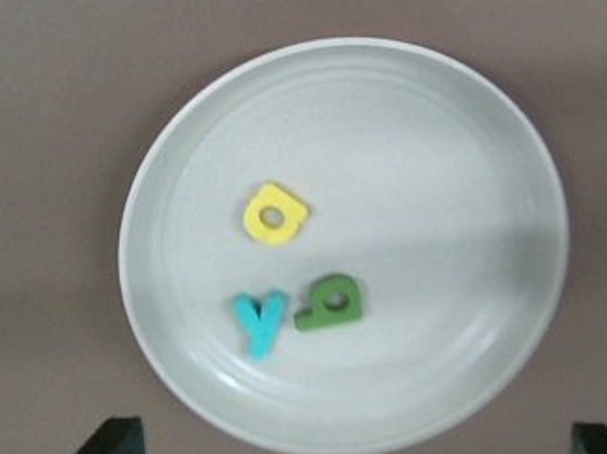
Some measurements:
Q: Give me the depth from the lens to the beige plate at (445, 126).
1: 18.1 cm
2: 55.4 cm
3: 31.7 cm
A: 3
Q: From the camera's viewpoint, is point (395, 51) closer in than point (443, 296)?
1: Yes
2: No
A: 1
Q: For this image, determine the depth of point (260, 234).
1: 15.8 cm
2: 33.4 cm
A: 2
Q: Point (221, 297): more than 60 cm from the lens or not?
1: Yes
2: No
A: 2
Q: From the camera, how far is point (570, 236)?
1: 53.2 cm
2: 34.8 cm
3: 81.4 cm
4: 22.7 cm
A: 2
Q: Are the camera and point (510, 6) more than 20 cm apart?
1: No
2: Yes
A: 2
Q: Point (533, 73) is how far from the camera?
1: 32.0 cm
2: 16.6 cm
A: 1
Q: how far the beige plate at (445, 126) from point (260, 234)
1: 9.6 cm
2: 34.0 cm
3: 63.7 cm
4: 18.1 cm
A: 1
